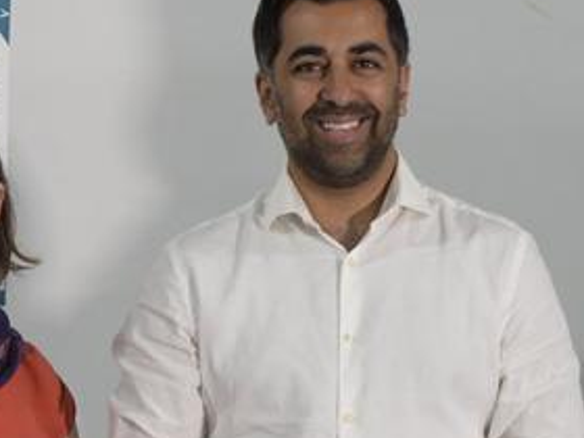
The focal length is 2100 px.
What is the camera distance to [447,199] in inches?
125

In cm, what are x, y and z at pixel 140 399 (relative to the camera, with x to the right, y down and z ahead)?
(-22, 27, 311)

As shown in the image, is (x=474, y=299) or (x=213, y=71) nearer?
(x=474, y=299)

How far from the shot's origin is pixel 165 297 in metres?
3.15

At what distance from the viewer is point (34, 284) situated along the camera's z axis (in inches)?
157

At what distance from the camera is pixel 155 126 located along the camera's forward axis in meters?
4.02

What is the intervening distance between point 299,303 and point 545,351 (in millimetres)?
372

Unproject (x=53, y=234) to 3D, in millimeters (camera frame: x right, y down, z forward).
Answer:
(-449, 30, 4001)

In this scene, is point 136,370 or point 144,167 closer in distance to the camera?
point 136,370

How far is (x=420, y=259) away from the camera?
3.11 m

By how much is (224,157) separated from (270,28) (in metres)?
0.88

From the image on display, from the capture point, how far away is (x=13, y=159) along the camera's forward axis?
4.02 m

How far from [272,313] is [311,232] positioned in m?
0.14

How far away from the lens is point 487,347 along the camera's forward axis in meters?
3.07

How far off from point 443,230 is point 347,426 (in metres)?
0.33

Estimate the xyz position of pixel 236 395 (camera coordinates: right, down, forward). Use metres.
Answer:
(-0.08, 0.26, 3.09)

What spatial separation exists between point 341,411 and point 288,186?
35 cm

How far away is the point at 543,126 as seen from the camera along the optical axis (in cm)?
404

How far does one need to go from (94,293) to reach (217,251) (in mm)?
891

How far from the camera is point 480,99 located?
4.04 meters

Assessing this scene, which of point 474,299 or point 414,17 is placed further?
point 414,17
